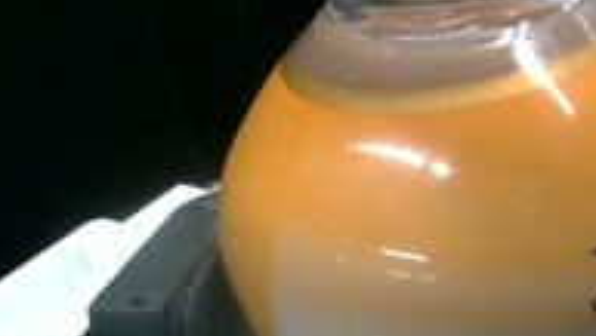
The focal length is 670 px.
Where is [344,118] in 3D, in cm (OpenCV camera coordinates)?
(0.5, -0.5, 6.9)

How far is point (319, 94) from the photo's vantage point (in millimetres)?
73

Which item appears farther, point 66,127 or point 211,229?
point 66,127

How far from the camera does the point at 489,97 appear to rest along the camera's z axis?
0.063 metres

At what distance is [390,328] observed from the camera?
0.210ft

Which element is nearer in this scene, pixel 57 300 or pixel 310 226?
pixel 310 226

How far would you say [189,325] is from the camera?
7.8 centimetres

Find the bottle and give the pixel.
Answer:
[480, 229]

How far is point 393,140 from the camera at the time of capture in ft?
0.215

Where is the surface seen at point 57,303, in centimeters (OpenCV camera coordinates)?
(-11.9, 7.0, 36.3)

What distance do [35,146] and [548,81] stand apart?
48.78 inches

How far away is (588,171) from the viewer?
6.0 cm

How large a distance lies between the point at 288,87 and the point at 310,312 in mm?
26

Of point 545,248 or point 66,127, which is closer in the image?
point 545,248

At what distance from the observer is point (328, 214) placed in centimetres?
6.7

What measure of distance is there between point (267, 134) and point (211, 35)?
1421mm

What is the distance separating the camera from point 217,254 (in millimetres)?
89
